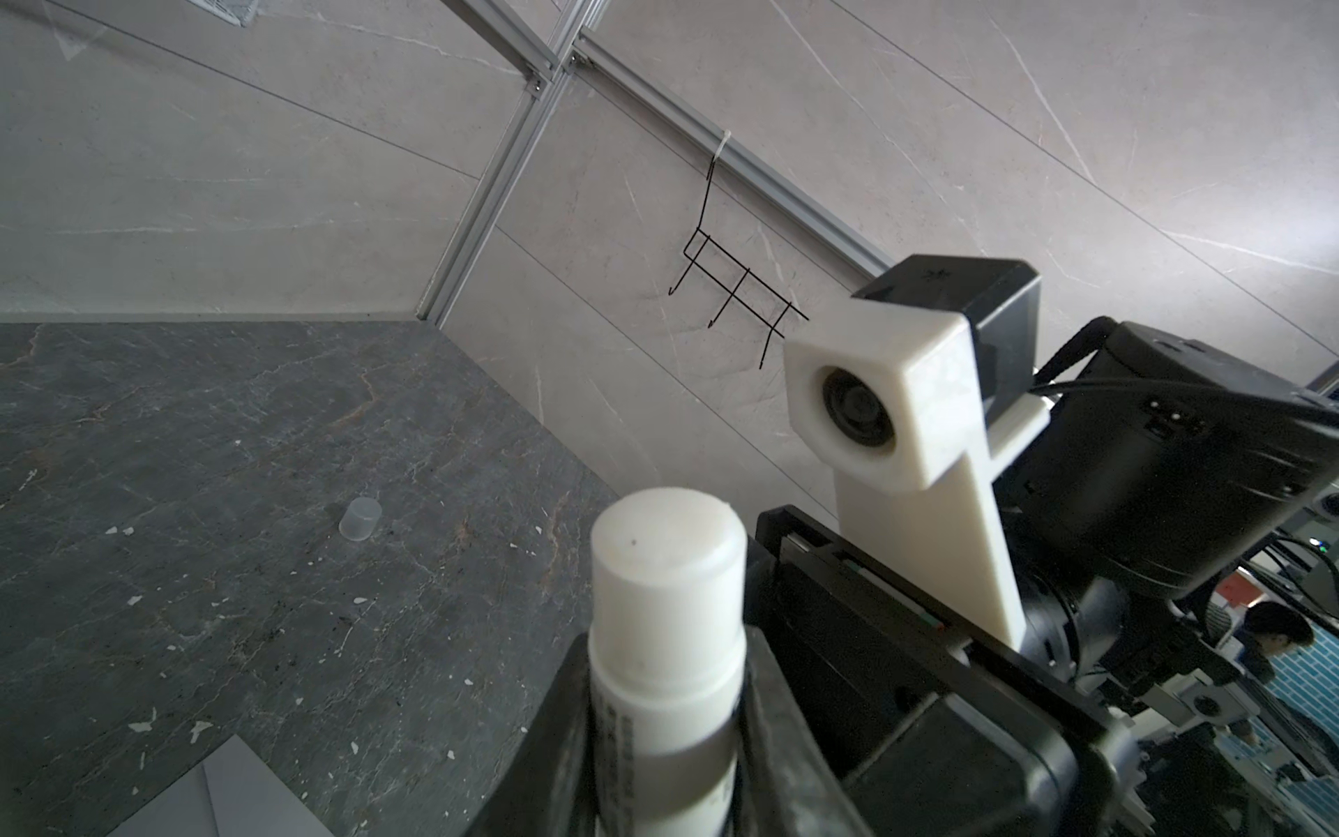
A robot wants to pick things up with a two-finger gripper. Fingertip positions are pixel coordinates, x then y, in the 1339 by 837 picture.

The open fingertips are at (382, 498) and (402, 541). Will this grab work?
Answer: No

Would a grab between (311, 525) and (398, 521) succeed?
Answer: Yes

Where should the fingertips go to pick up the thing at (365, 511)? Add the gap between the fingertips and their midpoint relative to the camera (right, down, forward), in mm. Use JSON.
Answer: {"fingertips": [[329, 514], [385, 533]], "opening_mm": 46, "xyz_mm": [-274, 105, 412]}

